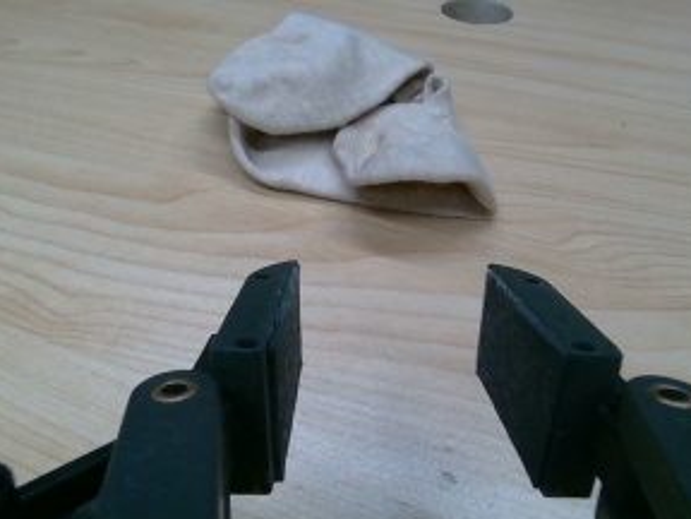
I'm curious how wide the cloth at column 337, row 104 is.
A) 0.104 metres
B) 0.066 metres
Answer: A)
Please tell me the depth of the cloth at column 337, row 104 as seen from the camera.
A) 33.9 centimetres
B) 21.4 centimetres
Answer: B)
